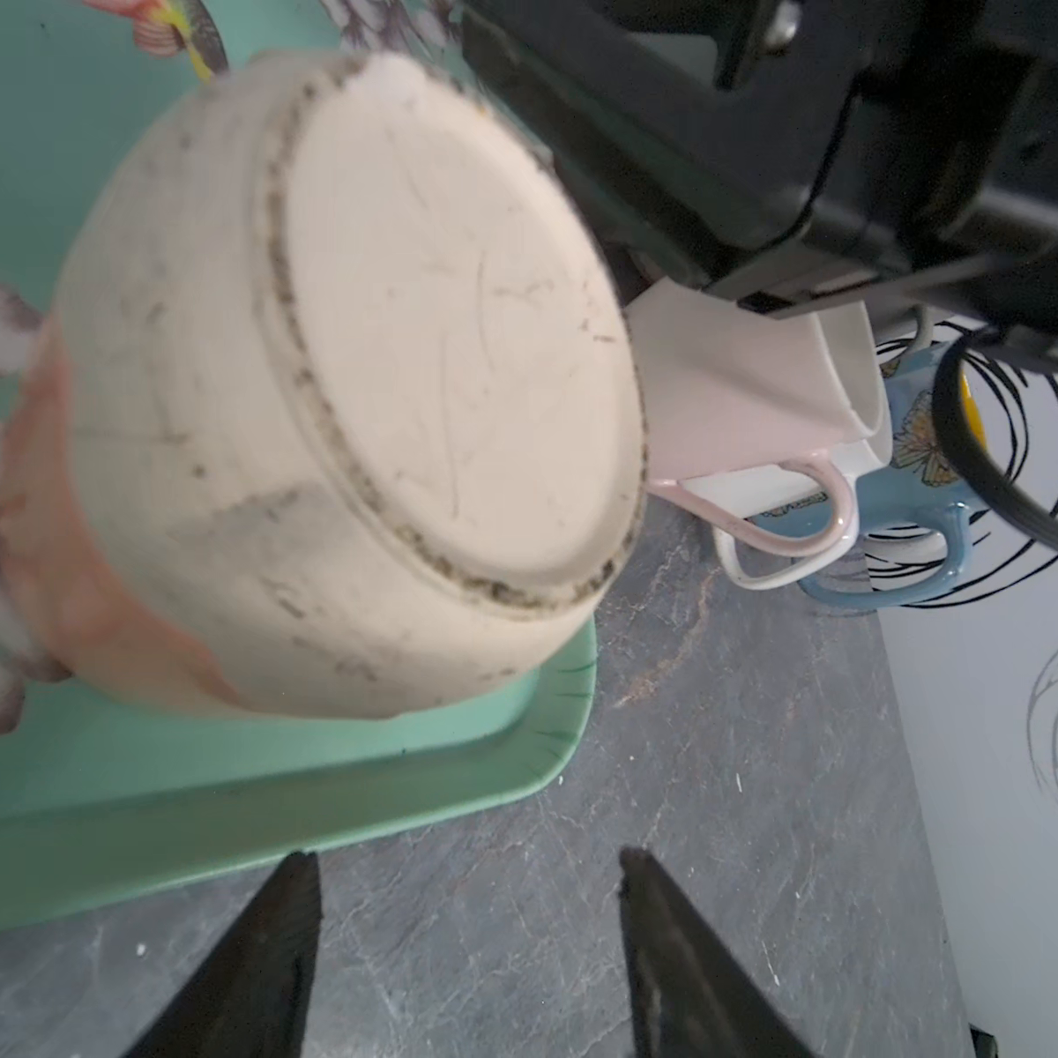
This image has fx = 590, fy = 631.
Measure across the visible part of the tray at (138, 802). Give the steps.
True span ≈ 3.5 cm
Edges: (83, 705), (130, 895)
Span in pixels = √((130 - 83)² + (895 - 705)²) = 196 px
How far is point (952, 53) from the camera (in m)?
0.085
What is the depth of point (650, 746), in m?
0.257
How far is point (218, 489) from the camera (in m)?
0.061
